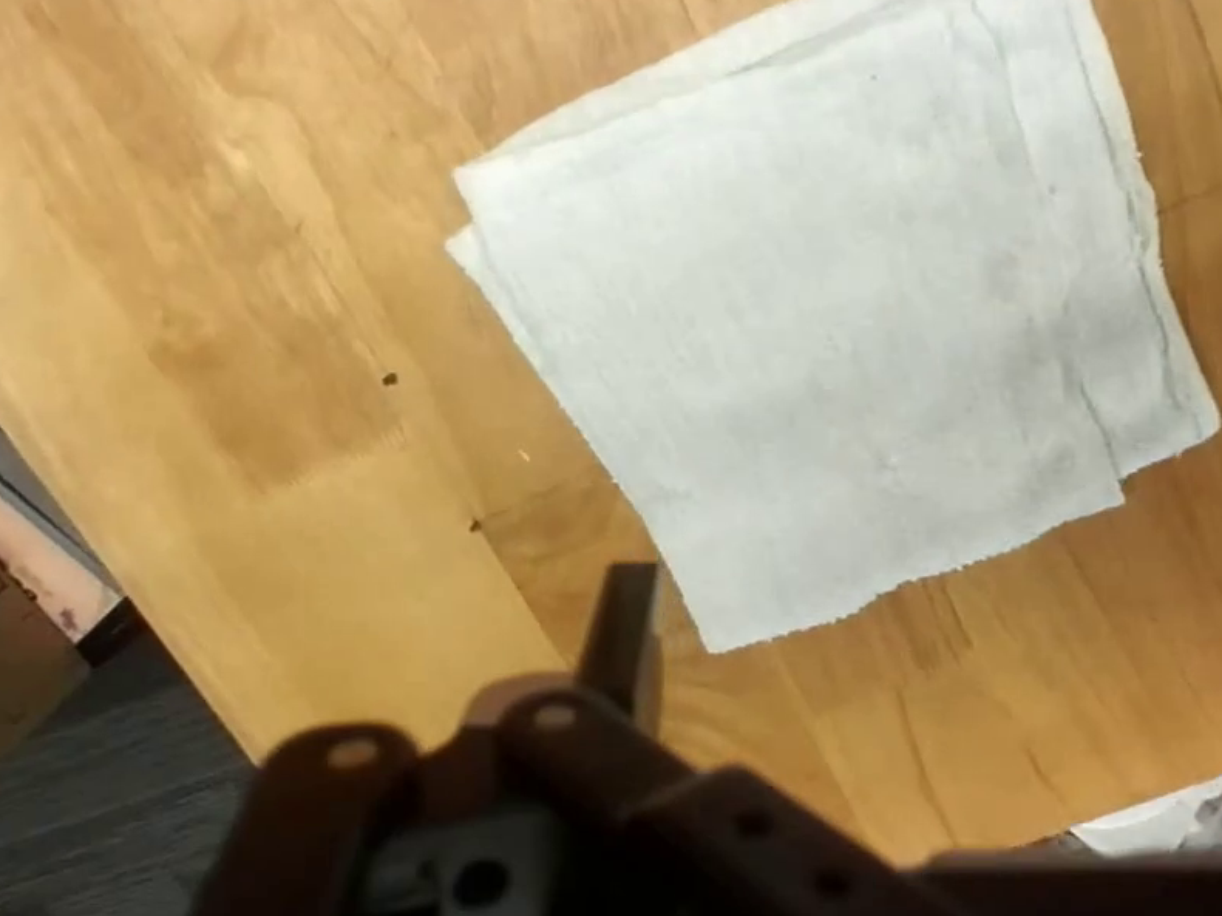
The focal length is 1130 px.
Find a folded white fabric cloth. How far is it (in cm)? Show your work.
Position in the image: (828, 286)
Opposite edges: (564, 410), (1142, 170)
Size in the image = √((1142 − 564)² + (410 − 170)²) = 626 px
Real size ≈ 21.9 cm
Distance from the camera = focal length × real size ÷ size in the image = 1130 × 21.9 ÷ 626 = 39.5 cm
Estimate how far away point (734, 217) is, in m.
0.39
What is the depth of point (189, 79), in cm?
38.7
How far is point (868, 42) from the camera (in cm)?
37.0
